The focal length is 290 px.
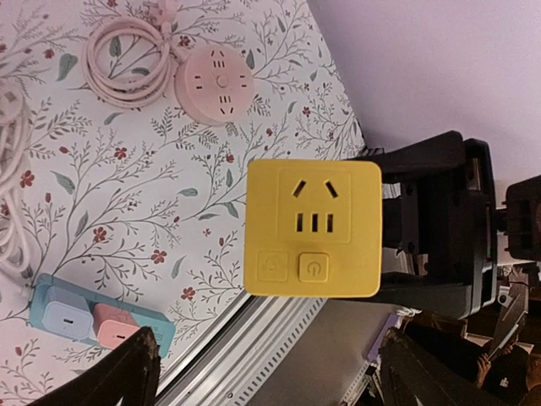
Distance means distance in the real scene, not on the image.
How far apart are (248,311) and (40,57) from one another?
0.417 metres

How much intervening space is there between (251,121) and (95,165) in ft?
0.714

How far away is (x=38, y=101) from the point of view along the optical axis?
211 millimetres

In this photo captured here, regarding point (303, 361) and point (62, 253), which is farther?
point (303, 361)

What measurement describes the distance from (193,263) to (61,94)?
0.246m

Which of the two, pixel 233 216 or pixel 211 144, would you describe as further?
pixel 233 216

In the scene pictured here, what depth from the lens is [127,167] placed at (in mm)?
282

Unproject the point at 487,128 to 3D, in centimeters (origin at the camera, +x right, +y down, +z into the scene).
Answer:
(45.5, -14.6, 46.7)

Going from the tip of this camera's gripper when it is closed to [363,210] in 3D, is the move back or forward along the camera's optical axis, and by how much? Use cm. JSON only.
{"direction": "forward", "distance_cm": 2.5}

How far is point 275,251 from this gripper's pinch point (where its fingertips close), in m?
0.040

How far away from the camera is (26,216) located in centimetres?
21.0

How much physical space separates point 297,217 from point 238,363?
366 millimetres

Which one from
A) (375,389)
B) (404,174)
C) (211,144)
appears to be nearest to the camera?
(404,174)

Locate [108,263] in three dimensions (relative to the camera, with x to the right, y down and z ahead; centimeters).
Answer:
(-16.9, 6.9, 26.9)

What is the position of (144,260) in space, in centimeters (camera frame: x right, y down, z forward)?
(-13.8, 7.0, 29.8)

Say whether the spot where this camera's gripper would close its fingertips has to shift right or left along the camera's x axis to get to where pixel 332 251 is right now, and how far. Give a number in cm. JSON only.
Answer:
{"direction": "right", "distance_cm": 2.6}

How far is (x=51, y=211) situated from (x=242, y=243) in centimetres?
24.5

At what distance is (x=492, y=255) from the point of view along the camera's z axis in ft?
0.425

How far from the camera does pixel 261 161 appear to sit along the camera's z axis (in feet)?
0.404

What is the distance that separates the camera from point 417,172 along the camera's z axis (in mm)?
151

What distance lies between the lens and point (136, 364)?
0.075m

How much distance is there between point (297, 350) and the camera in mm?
475

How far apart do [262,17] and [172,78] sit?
0.654 ft

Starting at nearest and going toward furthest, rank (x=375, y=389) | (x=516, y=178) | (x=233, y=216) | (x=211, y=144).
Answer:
(x=211, y=144) → (x=233, y=216) → (x=516, y=178) → (x=375, y=389)

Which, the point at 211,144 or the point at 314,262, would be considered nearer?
the point at 314,262

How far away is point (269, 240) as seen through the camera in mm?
119

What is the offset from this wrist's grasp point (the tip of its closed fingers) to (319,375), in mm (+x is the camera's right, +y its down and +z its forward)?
(109, 325, 437)
